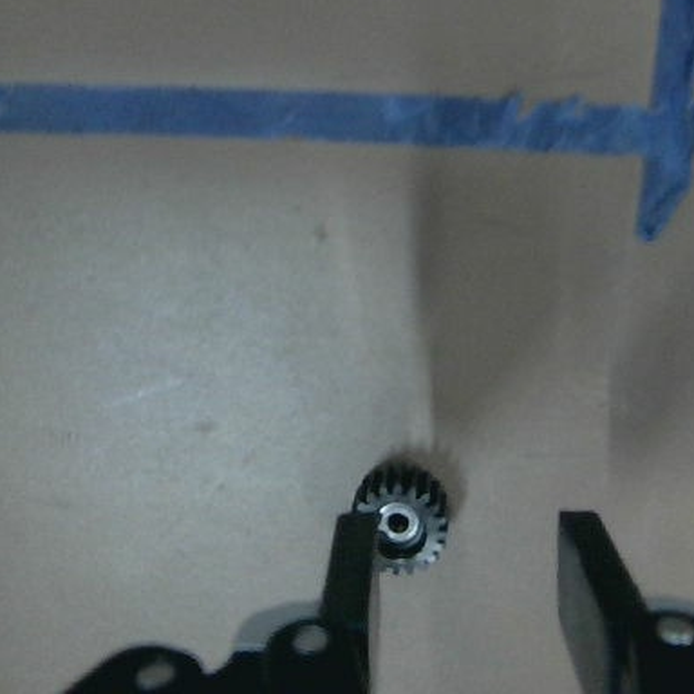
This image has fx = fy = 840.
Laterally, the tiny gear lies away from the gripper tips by 0.012 m to the left.
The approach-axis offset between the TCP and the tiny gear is 0.023 m.
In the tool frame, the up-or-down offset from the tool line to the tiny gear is 0.004 m up.
